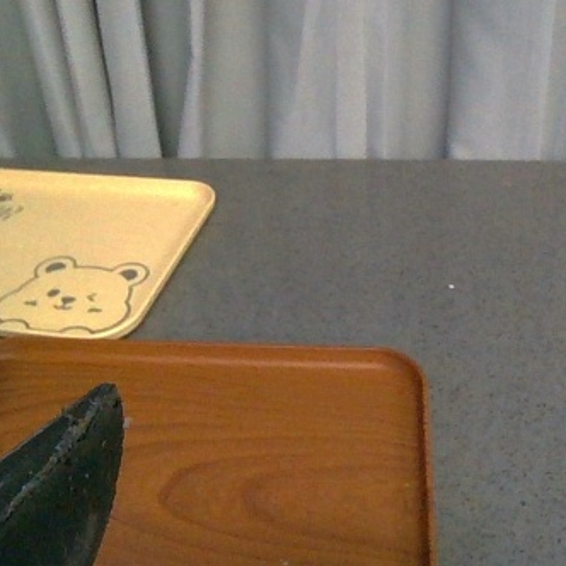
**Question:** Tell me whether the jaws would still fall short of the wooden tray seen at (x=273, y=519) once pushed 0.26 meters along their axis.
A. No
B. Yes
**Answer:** A. No

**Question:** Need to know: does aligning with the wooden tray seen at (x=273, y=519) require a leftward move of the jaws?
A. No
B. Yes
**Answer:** B. Yes

